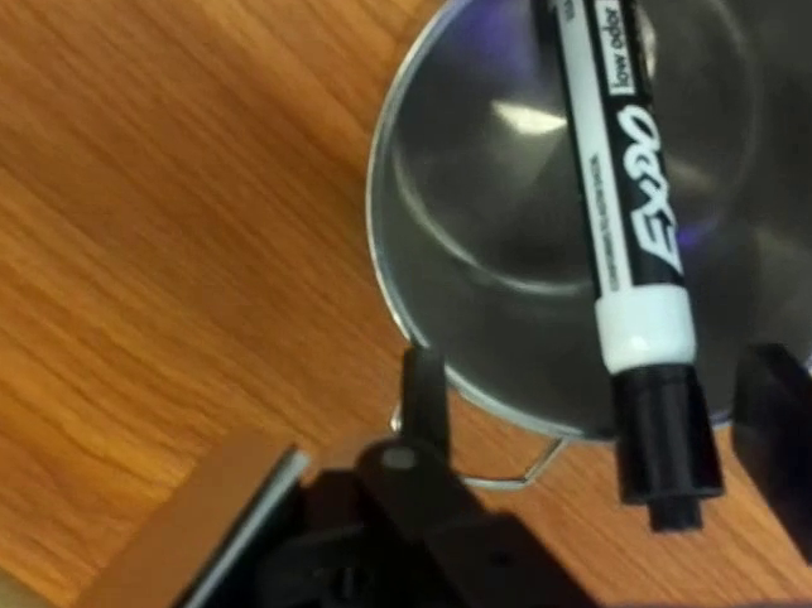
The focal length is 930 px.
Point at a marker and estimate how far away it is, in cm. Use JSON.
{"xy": [666, 454], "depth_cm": 15.7}
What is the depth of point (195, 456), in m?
0.25
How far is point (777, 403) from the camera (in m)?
0.15
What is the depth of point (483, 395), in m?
0.18
